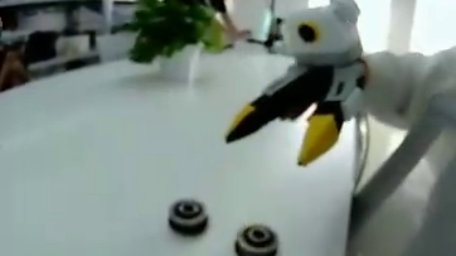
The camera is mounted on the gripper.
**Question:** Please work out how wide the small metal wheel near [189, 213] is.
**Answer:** around 3.9 centimeters

